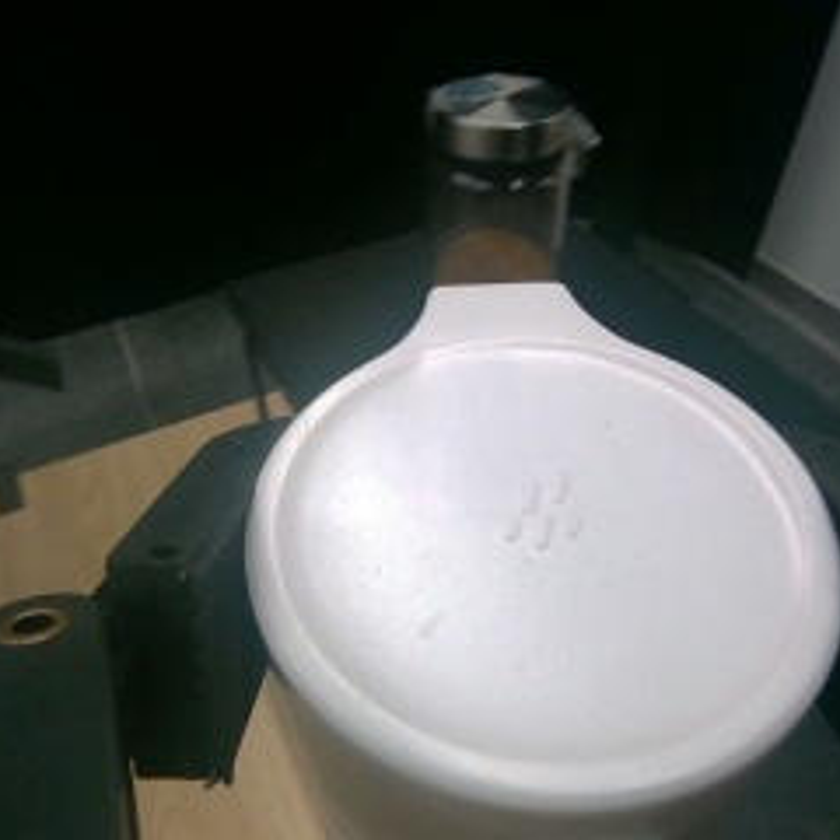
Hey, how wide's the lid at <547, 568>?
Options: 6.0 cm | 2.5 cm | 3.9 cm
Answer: 6.0 cm
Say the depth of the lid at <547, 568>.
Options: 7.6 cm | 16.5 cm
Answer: 7.6 cm
